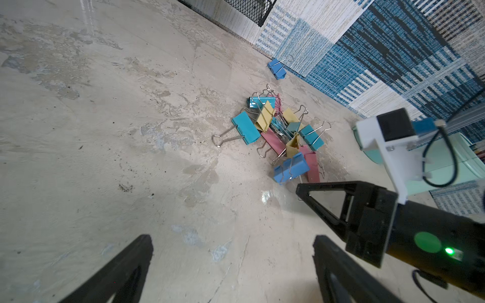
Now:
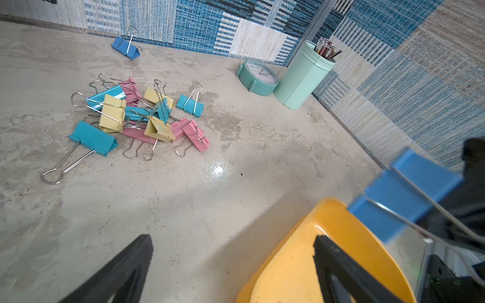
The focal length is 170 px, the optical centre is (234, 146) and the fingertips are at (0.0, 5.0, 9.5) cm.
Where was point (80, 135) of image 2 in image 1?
[240, 121]
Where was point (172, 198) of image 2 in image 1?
[280, 207]
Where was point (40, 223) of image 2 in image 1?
[204, 168]
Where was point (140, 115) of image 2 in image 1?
[278, 127]
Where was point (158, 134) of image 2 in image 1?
[296, 150]
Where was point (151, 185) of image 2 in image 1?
[269, 186]
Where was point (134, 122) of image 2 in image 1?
[271, 129]
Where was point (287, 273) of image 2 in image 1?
out of view
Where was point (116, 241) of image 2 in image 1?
[239, 214]
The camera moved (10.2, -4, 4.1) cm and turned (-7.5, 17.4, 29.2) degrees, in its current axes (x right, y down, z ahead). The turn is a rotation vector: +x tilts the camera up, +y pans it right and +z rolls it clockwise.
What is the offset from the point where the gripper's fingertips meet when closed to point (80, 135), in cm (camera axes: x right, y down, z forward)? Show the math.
Match in image 1: (240, 121)
Lens distortion: small
With the camera's turn undone = (240, 121) rotated by (7.5, -17.4, -29.2) degrees = (169, 111)
Parallax in x = 169 - 80 = 89 px
Pixels from centre = 169 - 234 = -65 px
Depth = (focal length * move right - pixels from centre * move ahead) / parallax = (170 * 10.2 - (-65) * 4.1) / 89 = (1734 - (-266.5)) / 89 = 2000.5 / 89 = 22.5 cm
Right of the camera = (x - centre x) * depth / focal length = (80 - 234) * 22.5 / 170 = -20.4 cm
Down from the camera = (y - centre y) * depth / focal length = (135 - 146) * 22.5 / 170 = -1.5 cm
Offset = (right, down, depth) - fingertips = (-20.4, -1.5, 22.5) - (0.0, 5.0, 9.5) = (-20.4, -6.5, 13.0) cm
Between the fingers? no
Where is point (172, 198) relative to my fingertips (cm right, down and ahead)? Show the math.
Match in image 1: (280, 207)
Lens distortion: small
With the camera's turn undone = (280, 207) rotated by (7.5, -17.4, -29.2) degrees = (245, 166)
Parallax in x = 245 - 172 = 73 px
Pixels from centre = 245 - 234 = 11 px
Depth = (focal length * move right - pixels from centre * move ahead) / parallax = (170 * 10.2 - 11 * 4.1) / 73 = (1734 - 45.1) / 73 = 1688.9 / 73 = 23.1 cm
Right of the camera ≈ -8.4 cm
Down from the camera ≈ 6.5 cm
Offset = (right, down, depth) - fingertips = (-8.4, 6.5, 23.1) - (0.0, 5.0, 9.5) = (-8.4, 1.5, 13.6) cm
Between the fingers? no
